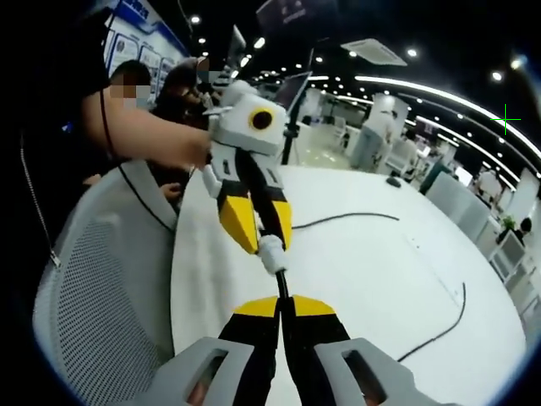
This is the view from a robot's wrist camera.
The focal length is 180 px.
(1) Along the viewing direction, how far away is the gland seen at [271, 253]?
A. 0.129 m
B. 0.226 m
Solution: A
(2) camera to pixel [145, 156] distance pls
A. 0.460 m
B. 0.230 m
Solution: B
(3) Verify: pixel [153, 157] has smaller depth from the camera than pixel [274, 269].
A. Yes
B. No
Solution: B
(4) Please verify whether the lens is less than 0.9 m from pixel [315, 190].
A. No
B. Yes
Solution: B
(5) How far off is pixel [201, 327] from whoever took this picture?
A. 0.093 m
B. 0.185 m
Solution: B
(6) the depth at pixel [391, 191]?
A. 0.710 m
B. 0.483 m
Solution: A
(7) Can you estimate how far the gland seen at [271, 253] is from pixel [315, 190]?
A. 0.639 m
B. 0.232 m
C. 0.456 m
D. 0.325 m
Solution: C
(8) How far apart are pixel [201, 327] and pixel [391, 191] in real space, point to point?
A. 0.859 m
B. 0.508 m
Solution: A
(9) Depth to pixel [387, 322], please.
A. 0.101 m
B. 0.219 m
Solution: B
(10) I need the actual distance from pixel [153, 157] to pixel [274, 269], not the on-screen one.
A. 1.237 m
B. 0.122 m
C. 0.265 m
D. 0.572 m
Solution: C
